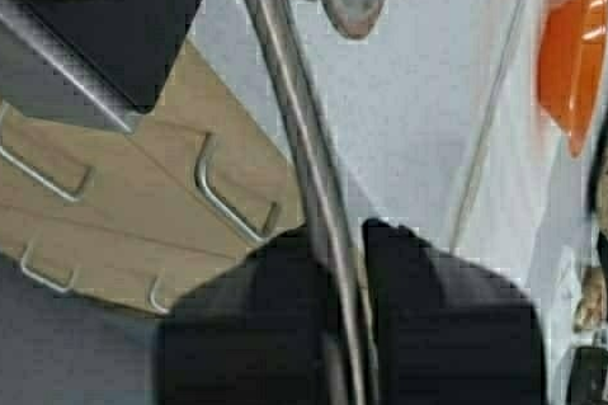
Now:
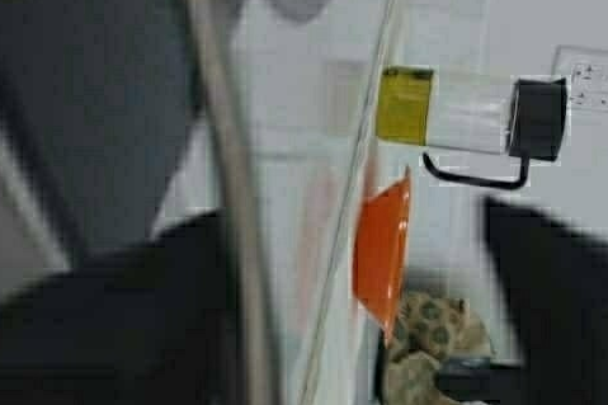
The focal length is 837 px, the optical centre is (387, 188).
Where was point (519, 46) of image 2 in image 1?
out of view
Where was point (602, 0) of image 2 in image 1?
out of view
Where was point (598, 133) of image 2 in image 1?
out of view
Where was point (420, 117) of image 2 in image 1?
out of view
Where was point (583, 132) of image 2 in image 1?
out of view
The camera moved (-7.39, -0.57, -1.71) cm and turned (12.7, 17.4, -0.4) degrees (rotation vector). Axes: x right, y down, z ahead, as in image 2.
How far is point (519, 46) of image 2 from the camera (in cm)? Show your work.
In image 1: out of view, so can't triangulate
Depth by eye ≈ 121.8 cm
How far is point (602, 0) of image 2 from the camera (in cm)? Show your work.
In image 1: out of view, so can't triangulate
Depth by eye ≈ 115.3 cm
